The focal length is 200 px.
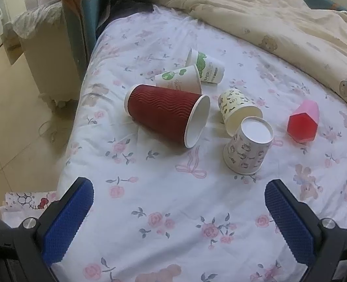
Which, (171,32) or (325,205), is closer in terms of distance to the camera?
(325,205)

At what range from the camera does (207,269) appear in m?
0.201

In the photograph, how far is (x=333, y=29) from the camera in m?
0.611

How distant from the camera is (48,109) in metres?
1.015

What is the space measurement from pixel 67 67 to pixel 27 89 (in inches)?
26.61

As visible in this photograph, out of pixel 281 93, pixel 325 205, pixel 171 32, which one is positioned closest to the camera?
pixel 325 205

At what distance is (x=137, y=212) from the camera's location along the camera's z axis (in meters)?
0.243

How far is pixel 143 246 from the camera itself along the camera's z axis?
216 mm

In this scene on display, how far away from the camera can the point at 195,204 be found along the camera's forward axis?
0.263m

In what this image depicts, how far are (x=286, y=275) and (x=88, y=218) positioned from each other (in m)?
0.261

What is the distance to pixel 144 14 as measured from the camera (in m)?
0.692

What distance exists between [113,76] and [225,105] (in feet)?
0.810

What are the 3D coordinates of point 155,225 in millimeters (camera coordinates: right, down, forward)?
(-23, 105, 236)

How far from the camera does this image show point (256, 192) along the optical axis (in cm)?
28.2

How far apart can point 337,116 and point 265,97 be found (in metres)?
0.209

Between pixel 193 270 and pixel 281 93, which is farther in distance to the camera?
pixel 281 93

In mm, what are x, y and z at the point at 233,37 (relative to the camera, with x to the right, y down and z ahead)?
(212, -363, 622)

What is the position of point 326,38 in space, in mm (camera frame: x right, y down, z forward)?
(614, -393, 553)

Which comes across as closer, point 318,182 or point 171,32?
point 318,182

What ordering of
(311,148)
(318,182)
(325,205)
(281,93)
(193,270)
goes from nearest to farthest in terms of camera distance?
1. (193,270)
2. (325,205)
3. (318,182)
4. (311,148)
5. (281,93)

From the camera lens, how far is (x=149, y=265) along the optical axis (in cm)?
20.1

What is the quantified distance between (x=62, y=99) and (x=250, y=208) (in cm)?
103.4

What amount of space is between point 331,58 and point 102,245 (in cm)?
71.6
